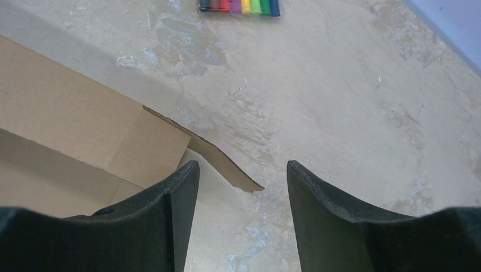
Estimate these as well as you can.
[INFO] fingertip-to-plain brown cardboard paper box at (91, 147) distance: 9.3 centimetres
